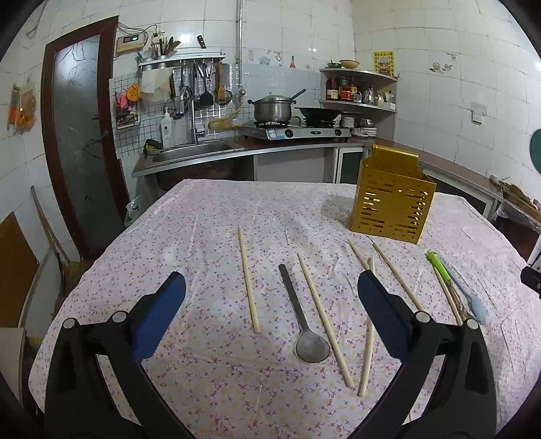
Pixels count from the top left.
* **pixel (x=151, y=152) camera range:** 42.9 in
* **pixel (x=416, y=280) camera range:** 10.4 in
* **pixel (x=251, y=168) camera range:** 43.4 in
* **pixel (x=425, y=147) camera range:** 55.3 in
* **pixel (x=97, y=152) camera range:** 41.1 in
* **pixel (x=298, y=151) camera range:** 48.5 in
